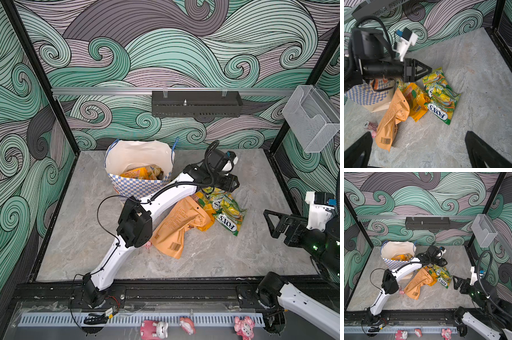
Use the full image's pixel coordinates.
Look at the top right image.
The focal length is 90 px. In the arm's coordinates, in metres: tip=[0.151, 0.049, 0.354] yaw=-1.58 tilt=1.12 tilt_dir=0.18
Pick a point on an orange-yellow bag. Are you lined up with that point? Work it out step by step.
Orange-yellow bag: pixel (415, 102)
Spot straight below the gripper: (451, 149)
Gap right in the picture ≈ -0.129 m
Gap up in the picture ≈ 0.183 m
Picture right, in the arm's axes = (cos(yaw), sin(yaw)) = (cos(-1.58), sin(-1.58)) = (-0.009, -1.000)
Picture up, in the arm's axes = (-sin(yaw), cos(yaw)) = (1.000, -0.009)
Move = gap right × picture right + gap up × picture up = -0.129 × (-0.009, -1.000) + 0.183 × (1.000, -0.009) = (0.184, 0.127) m
Target = tip + move = (0.151, 0.049) + (0.184, 0.127) = (0.335, 0.176) m
Distance to move = √(0.184² + 0.127²) = 0.224 m
Lined up (within 0.02 m)? 0.224 ≥ 0.02, so no
